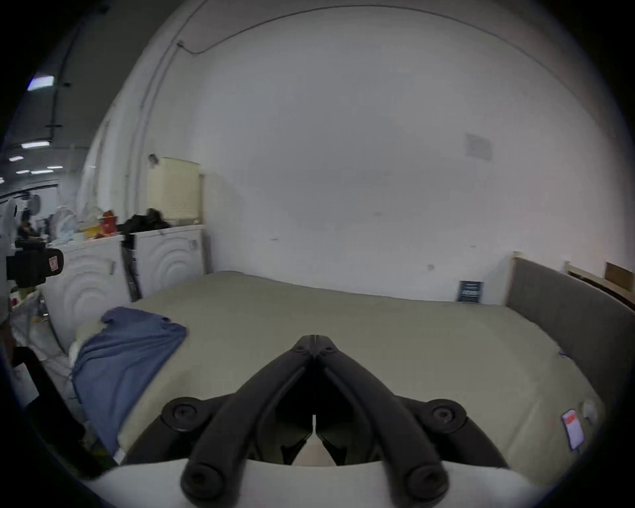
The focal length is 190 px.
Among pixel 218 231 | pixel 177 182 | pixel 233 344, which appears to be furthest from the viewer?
pixel 218 231

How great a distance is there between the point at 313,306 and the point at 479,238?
41.00 inches

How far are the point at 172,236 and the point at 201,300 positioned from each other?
518 millimetres

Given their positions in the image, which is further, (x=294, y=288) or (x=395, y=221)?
(x=294, y=288)

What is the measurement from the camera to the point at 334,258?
1.11m

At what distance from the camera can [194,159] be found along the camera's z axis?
1288 mm

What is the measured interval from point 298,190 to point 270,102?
0.73 meters

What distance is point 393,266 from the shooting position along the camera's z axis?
40.24 inches

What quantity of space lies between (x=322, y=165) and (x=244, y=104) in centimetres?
85.7

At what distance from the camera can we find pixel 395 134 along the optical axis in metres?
0.88

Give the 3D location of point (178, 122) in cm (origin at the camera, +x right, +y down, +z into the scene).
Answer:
(-146.9, -139.8, 129.1)

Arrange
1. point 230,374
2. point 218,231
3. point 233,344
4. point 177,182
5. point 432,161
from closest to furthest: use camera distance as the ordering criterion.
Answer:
point 230,374
point 233,344
point 432,161
point 177,182
point 218,231

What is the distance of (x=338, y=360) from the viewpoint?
80 millimetres

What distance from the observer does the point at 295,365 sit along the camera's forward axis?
0.08 metres

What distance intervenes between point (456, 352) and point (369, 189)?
2.915 feet

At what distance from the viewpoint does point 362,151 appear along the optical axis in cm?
95.5

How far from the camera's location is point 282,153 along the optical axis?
1.08m

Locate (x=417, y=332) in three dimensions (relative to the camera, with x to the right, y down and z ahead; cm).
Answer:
(39.2, 30.7, 63.2)

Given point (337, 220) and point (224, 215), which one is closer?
point (337, 220)

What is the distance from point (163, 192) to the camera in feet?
3.05

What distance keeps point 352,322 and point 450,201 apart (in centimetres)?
86.0

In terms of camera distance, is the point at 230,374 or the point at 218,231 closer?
the point at 230,374

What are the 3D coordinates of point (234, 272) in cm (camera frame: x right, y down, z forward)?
(-60.6, 13.4, 129.1)
